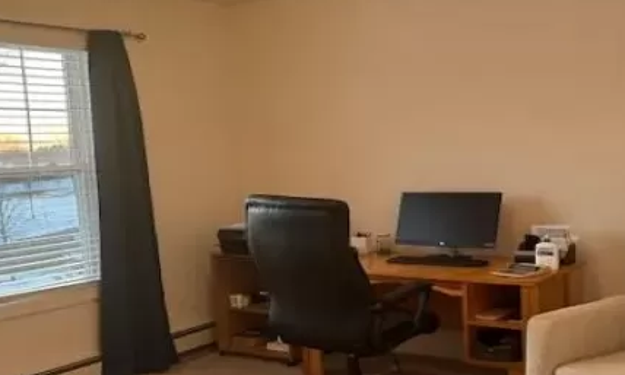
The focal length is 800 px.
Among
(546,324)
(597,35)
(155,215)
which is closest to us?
(546,324)

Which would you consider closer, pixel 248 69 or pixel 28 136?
pixel 28 136

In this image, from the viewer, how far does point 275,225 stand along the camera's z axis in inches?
129

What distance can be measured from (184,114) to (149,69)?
37 cm

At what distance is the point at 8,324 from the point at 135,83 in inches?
58.0

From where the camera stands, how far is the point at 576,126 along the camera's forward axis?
158 inches

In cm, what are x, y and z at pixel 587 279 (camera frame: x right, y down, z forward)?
(139, 47, 402)

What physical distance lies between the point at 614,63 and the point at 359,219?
5.47 ft

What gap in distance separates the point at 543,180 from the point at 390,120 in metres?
0.96

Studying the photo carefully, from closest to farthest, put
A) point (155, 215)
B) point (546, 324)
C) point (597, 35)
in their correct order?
point (546, 324)
point (597, 35)
point (155, 215)

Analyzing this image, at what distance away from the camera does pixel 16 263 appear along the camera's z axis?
13.3 ft

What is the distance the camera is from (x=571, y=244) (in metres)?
3.87

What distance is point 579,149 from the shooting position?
4.02 meters

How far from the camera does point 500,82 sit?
4.23m

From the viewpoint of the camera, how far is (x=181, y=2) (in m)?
4.89

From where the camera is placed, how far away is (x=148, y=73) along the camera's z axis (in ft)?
15.3

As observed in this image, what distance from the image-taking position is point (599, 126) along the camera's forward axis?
3954 millimetres

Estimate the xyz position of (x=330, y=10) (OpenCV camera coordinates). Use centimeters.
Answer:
(11, -103, 479)

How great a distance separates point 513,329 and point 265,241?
1.21 meters

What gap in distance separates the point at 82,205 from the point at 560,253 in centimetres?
250

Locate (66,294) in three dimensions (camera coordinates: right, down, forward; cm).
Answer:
(-129, 56, 421)

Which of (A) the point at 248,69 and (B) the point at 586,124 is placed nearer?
(B) the point at 586,124

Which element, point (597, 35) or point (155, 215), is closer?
point (597, 35)
